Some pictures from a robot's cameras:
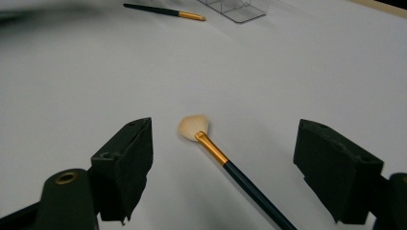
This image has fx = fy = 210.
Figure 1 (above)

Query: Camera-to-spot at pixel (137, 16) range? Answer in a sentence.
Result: I'd estimate 334 mm.
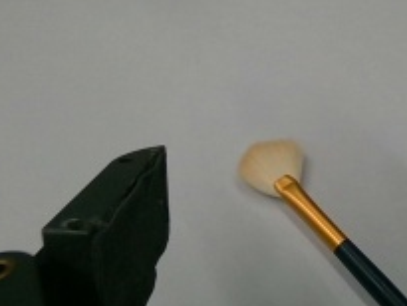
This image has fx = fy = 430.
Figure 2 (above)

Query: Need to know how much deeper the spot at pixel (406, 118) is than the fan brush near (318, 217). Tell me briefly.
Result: Estimated 28 mm.
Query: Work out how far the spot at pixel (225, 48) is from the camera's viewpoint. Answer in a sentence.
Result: It's roughly 230 mm from the lens.
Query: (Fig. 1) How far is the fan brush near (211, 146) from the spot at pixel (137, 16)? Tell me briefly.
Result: Looks like 273 mm.
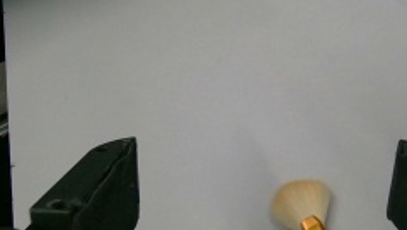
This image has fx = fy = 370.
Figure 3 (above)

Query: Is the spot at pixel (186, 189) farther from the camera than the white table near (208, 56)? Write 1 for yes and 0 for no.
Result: 0
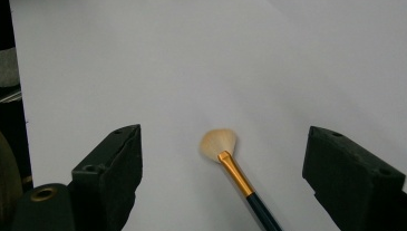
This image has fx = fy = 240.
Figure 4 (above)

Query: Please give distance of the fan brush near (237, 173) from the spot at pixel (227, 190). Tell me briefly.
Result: Best guess: 13 mm.
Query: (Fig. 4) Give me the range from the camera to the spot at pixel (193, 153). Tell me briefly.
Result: Looks like 184 mm.
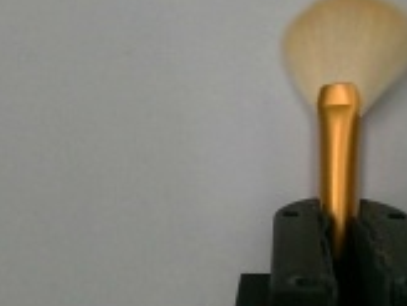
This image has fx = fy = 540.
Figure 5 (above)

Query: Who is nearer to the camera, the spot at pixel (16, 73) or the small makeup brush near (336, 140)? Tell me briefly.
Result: Closer: the small makeup brush near (336, 140)
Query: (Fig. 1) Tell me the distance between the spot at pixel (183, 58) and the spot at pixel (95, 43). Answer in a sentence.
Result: I'd say 132 mm.
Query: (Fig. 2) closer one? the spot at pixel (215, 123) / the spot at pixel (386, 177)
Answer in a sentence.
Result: Pretty sure it's the spot at pixel (386, 177).
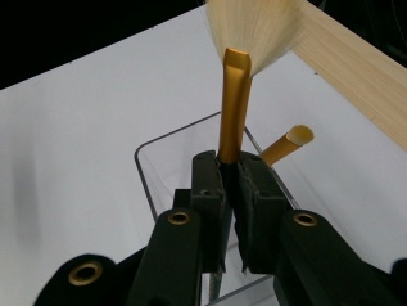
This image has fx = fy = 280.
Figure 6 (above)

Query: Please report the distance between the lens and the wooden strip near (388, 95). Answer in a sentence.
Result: I'd say 299 mm.
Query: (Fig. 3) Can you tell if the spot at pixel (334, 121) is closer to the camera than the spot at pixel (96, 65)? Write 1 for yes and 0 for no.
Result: 1
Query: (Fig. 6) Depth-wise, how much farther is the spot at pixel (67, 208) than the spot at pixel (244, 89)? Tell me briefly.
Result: 170 mm behind.
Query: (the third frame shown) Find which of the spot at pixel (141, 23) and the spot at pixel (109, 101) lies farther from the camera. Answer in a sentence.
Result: The spot at pixel (141, 23) lies farther out.
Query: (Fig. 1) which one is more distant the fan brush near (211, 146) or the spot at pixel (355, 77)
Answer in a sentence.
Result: The spot at pixel (355, 77) lies farther out.
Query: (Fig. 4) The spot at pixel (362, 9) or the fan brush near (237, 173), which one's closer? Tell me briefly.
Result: Should be the fan brush near (237, 173).
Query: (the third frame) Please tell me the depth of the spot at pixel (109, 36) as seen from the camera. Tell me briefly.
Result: About 306 mm.
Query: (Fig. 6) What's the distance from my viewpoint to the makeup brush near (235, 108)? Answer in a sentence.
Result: Its depth is about 89 mm.
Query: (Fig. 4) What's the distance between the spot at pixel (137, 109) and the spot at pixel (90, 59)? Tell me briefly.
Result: ~94 mm
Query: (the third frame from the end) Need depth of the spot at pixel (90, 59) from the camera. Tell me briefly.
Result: Around 258 mm.
